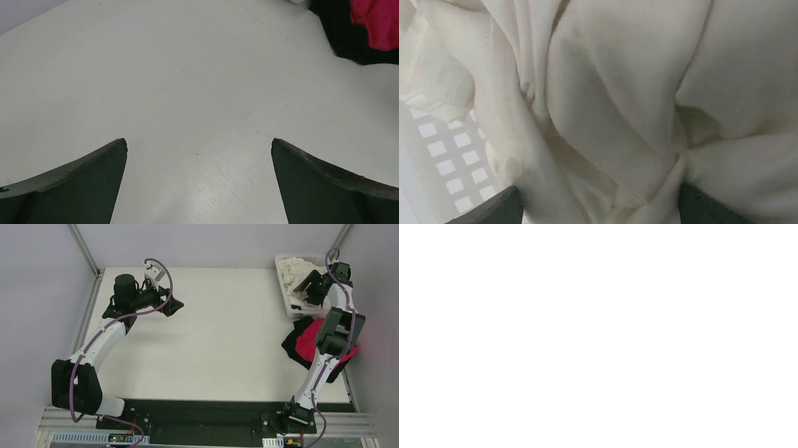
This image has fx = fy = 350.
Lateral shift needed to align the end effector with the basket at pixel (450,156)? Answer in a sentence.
To be in line with the basket at pixel (450,156), the fingertips should slide 7.9 centimetres left.
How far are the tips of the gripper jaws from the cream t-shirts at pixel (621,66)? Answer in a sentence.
The straight-line distance between the gripper tips and the cream t-shirts at pixel (621,66) is 6.4 centimetres.
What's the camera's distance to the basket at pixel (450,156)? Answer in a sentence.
Looking through the camera, the basket at pixel (450,156) is about 18.2 centimetres away.
